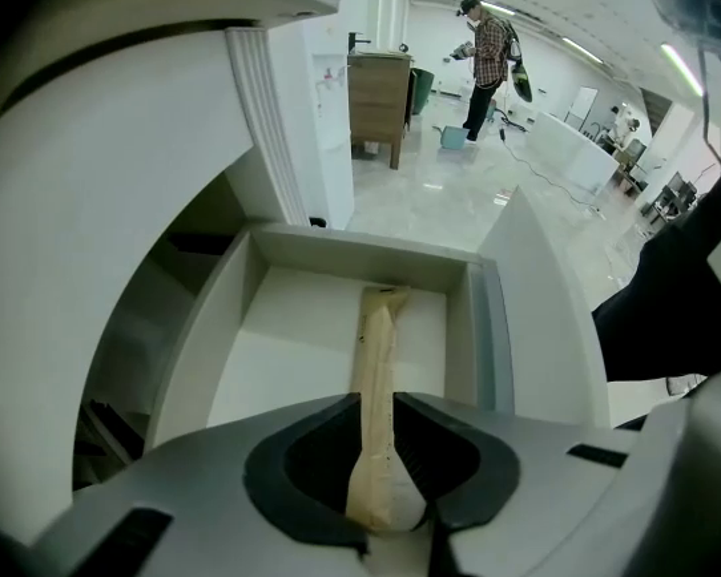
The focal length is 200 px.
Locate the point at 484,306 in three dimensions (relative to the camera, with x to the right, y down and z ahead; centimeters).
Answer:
(9.6, 1.3, 13.8)

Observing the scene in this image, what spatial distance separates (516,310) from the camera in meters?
0.105

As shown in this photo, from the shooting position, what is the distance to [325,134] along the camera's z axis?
0.562m

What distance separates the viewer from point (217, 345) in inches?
6.33

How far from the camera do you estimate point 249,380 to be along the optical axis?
6.52 inches

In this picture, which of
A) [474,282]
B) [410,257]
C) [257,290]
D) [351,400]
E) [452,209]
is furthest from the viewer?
[452,209]

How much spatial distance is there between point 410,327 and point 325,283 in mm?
101

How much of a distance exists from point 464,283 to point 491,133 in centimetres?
350.9

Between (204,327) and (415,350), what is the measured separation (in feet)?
0.618

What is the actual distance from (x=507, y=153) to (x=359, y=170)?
1.928 metres

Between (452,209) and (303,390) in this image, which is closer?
(303,390)

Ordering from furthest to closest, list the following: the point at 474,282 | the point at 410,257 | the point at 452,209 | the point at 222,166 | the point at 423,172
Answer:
the point at 423,172, the point at 452,209, the point at 410,257, the point at 474,282, the point at 222,166

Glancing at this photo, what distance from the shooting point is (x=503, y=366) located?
0.098 m

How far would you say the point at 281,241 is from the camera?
0.193 m

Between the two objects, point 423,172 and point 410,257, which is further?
point 423,172

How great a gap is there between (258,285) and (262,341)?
6.5cm

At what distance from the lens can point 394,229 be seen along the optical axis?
97.6cm

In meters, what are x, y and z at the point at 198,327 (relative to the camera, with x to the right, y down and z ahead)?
(-0.132, 0.030, 0.140)

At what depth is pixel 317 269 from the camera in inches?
8.50

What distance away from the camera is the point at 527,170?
1.540 metres

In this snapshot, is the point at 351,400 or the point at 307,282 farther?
the point at 307,282

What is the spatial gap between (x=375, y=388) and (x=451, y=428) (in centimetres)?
10.5

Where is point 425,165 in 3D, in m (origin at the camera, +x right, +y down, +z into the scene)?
(0.483, -0.964, 1.375)
